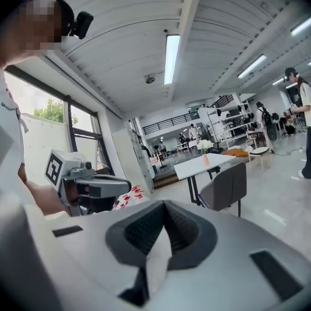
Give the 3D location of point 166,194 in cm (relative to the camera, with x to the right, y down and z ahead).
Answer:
(27.3, 99.2, 219.6)

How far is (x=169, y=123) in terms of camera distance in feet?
14.05

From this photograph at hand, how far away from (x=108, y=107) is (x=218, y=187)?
9.707ft

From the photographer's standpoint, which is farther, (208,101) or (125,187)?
(208,101)

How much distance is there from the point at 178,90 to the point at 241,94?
11.480 feet

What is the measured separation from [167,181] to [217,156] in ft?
6.48

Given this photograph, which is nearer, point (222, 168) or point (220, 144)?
point (222, 168)

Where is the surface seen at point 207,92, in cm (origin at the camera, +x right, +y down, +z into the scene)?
(210.4, -262.9, 298.7)

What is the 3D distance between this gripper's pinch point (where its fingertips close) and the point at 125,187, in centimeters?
8.6

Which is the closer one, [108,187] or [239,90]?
[108,187]

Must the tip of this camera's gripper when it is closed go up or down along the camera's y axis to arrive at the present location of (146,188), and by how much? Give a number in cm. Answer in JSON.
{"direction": "down", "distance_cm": 73.6}

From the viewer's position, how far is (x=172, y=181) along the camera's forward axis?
109.79 inches

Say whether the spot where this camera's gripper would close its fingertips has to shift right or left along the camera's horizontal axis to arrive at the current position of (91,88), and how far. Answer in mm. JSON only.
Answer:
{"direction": "left", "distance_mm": 1306}

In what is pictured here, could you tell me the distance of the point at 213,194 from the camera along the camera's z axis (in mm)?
569

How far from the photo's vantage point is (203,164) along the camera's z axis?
1.03 metres

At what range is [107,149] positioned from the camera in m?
2.13

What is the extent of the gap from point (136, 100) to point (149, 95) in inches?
18.64

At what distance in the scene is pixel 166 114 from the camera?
429.6 centimetres

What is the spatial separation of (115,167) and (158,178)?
1.49m

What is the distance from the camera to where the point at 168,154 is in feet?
14.68

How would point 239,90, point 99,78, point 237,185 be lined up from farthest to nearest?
point 239,90 > point 99,78 > point 237,185

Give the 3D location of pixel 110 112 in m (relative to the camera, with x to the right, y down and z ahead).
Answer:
(-1.315, -1.217, 2.375)

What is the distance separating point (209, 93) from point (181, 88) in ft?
4.63

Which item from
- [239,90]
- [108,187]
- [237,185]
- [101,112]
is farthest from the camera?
[239,90]

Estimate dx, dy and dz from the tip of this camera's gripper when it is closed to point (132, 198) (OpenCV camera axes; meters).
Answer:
(-0.411, 0.679, 1.371)

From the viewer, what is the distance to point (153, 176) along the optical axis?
10.583ft

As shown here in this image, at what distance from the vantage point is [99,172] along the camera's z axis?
5.847 feet
